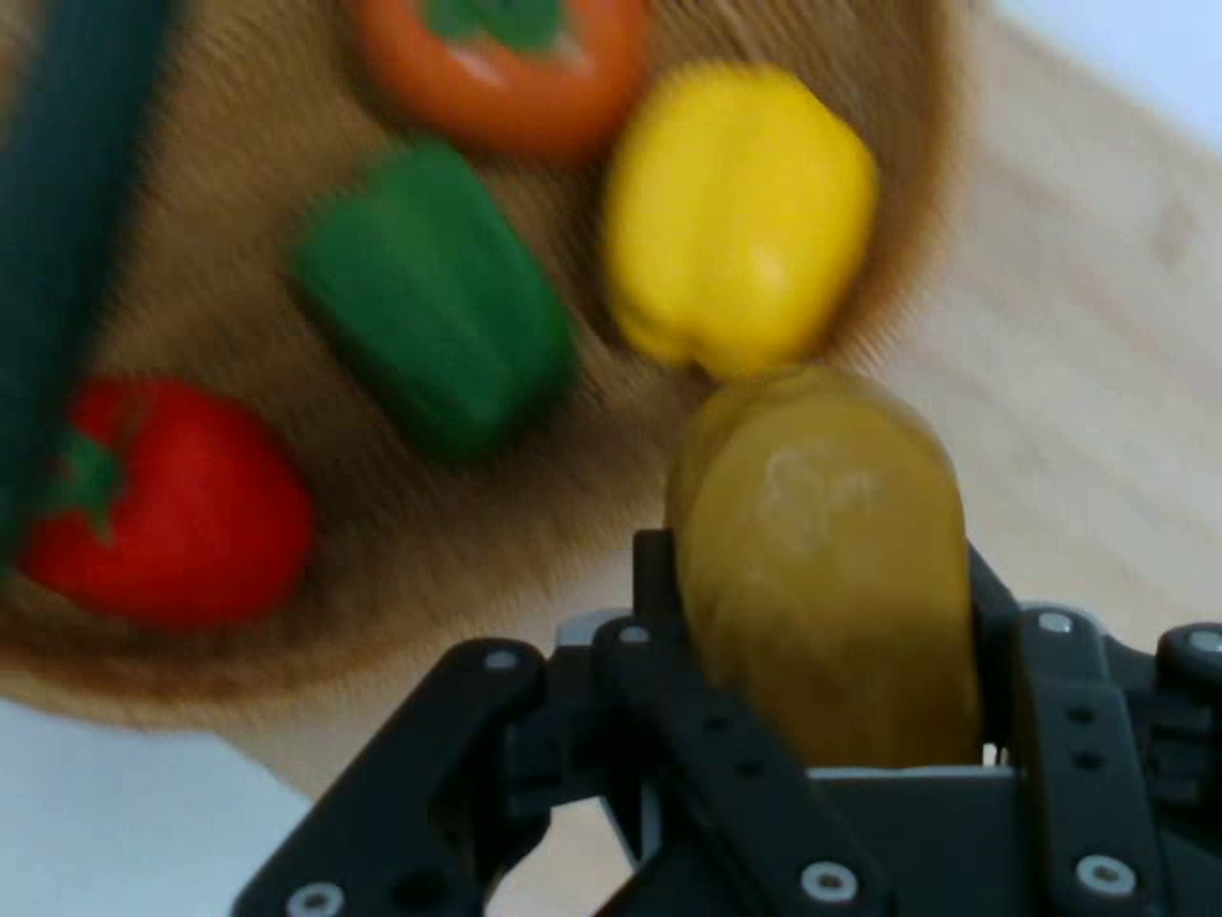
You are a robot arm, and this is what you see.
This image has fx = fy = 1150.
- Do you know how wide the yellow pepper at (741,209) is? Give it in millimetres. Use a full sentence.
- The true width of the yellow pepper at (741,209) is 80 millimetres.
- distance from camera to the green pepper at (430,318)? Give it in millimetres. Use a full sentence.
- From the lens, the green pepper at (430,318) is about 330 millimetres away.
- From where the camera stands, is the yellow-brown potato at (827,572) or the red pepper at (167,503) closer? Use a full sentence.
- Of the yellow-brown potato at (827,572) and the red pepper at (167,503), the shallower in depth is the yellow-brown potato.
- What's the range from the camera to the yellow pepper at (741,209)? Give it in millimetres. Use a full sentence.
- In this image, the depth of the yellow pepper at (741,209) is roughly 335 millimetres.
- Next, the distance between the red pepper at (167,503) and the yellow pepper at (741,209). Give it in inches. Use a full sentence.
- The actual distance between the red pepper at (167,503) and the yellow pepper at (741,209) is close to 7.1 inches.
